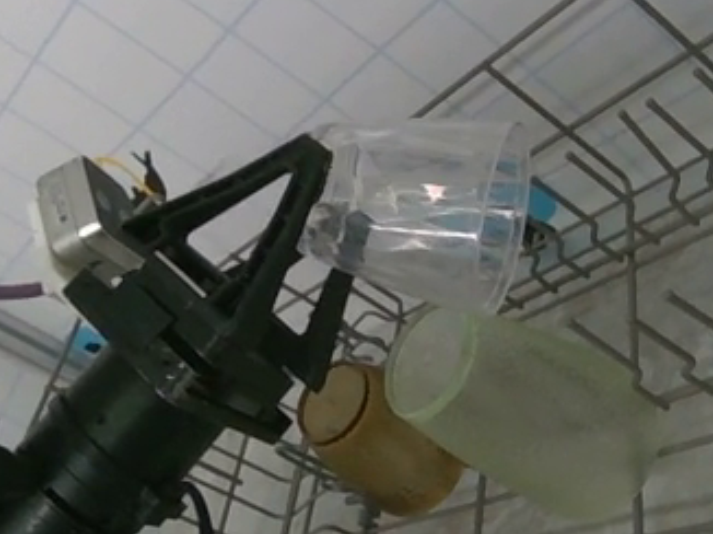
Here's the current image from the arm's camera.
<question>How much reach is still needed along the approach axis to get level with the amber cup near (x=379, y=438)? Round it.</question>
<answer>27 centimeters</answer>
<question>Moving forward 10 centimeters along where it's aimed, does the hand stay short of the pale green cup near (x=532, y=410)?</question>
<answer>Yes</answer>
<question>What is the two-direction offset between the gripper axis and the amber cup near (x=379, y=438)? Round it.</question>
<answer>Right 2 centimeters, then down 24 centimeters</answer>
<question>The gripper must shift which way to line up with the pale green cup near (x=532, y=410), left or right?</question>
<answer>Right</answer>
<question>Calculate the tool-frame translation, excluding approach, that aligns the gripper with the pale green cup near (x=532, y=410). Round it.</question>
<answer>Right 8 centimeters, then down 17 centimeters</answer>
